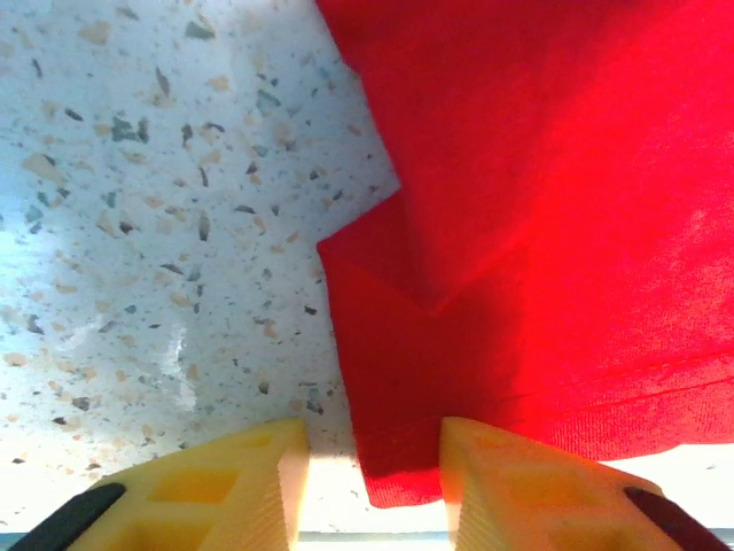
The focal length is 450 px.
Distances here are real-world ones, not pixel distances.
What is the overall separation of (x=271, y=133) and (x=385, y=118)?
0.057ft

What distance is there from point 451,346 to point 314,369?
0.026 meters

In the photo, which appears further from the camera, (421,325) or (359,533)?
(359,533)

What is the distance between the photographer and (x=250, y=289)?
77mm

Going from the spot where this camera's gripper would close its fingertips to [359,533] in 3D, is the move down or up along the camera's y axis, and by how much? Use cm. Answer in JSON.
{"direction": "down", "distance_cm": 2.7}

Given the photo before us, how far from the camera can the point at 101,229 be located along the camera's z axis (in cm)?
7.1

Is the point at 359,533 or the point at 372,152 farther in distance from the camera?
the point at 359,533

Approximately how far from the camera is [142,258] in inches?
2.88

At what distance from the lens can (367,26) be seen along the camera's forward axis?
0.061 m

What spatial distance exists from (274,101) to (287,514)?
63mm

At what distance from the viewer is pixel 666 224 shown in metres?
0.075

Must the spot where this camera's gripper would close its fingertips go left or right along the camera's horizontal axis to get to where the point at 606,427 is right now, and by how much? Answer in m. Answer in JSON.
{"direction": "right", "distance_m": 0.047}

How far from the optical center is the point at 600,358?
0.276 ft

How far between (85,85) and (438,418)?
0.081 m

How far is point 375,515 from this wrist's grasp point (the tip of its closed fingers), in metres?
0.024

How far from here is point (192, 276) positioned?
75 mm

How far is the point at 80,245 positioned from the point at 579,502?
8.5 cm

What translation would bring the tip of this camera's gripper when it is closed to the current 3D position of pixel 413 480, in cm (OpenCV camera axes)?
(0.9, 0.9, 0.0)

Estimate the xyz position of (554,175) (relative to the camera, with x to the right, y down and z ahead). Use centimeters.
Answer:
(3.0, -1.6, 7.0)

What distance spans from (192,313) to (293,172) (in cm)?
3.1

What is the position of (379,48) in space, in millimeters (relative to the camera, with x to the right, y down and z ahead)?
(2, -32, 62)

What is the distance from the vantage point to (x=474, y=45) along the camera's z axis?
63mm

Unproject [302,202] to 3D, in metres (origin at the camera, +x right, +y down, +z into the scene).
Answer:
(-0.010, -0.012, 0.071)

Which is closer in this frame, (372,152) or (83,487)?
(372,152)

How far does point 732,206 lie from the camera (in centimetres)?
7.5
